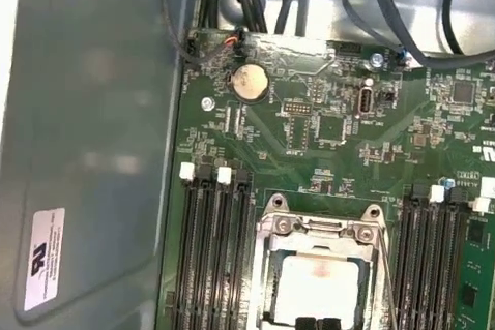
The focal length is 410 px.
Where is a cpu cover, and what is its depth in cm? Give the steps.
Pixel: (318, 228)
Edge pixels: (250, 280), (389, 276)
Size in the image = √((389 − 250)² + (280 − 276)²) = 139 px
Actual size ≈ 7.9 cm
Depth = focal length × actual size / size in the image = 410 × 7.9 / 139 = 23.3 cm
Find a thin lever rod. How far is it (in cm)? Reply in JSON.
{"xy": [385, 281], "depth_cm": 23.4}
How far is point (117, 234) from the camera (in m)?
0.181
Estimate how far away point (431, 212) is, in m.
0.230
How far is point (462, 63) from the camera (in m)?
0.229
